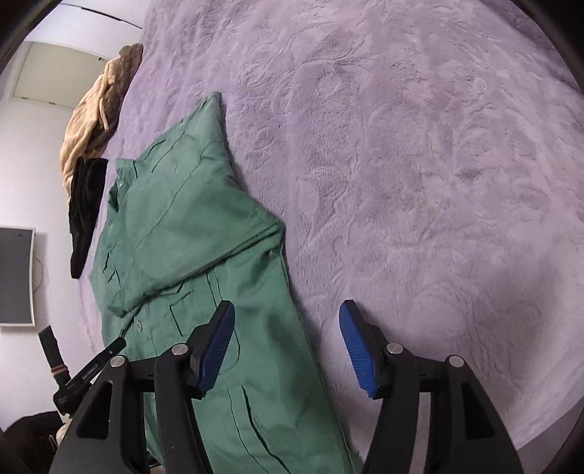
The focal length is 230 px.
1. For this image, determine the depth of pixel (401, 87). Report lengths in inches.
About 4.4 in from the camera.
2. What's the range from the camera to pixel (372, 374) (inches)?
The depth is 2.6 in.
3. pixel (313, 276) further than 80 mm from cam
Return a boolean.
True
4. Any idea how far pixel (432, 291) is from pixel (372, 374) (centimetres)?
Around 6.5 cm.
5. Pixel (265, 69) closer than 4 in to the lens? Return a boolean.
False
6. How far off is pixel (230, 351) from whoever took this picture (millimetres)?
Its depth is about 167 mm.
